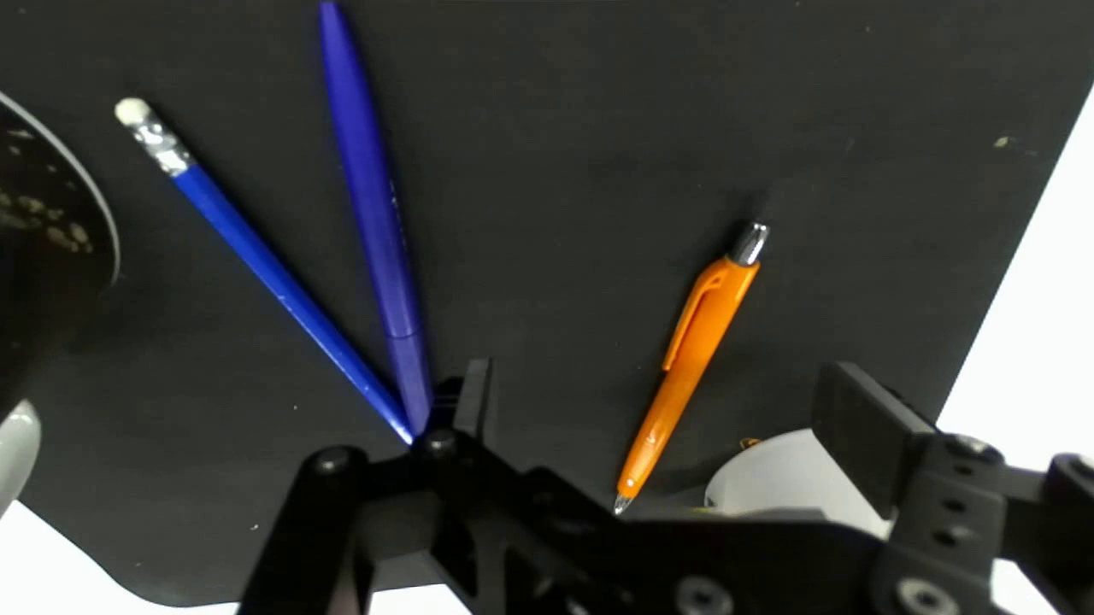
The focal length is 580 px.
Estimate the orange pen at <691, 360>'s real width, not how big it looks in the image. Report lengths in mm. 14 millimetres wide.
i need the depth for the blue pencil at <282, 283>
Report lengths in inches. Looks like 6.5 inches.
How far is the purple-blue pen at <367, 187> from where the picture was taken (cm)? It's about 14.6 centimetres away.
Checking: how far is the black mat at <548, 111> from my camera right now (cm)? 14.6 centimetres, roughly.
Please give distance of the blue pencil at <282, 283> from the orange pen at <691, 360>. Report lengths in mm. It's about 127 millimetres.
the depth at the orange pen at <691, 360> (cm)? Roughly 19.1 centimetres from the viewpoint.
